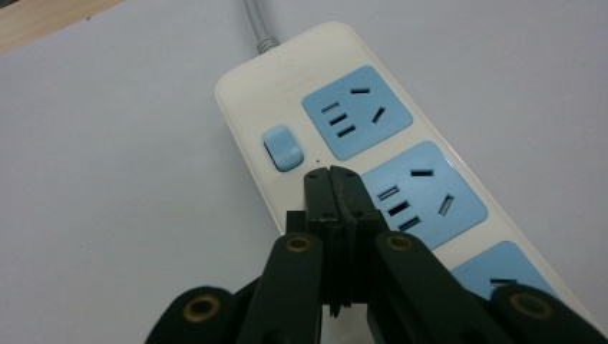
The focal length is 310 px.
[INFO] range to the strip at column 273, row 92: 135mm.
[INFO] the blue rocker switch at column 281, row 148 width estimate: 12mm.
[INFO] the blue rocker switch at column 281, row 148 depth: 122mm.
[INFO] line length the strip at column 273, row 92 to the blue rocker switch at column 281, row 148: 29mm.
